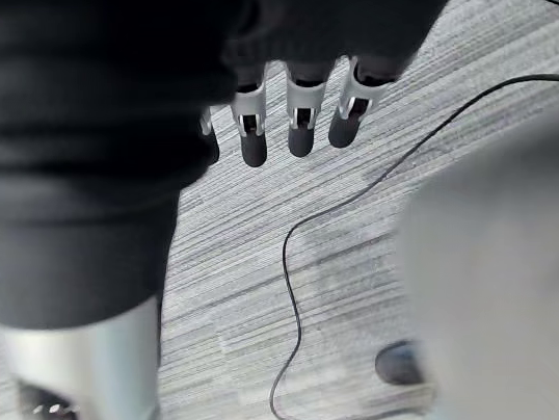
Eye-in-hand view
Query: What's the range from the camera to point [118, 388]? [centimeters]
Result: 6.3 cm
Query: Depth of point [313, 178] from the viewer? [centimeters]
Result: 55.6 cm
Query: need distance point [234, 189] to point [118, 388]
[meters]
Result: 0.544 m
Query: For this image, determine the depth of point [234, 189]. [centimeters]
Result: 59.9 cm
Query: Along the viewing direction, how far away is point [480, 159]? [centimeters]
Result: 21.2 cm
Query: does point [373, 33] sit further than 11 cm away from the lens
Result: No
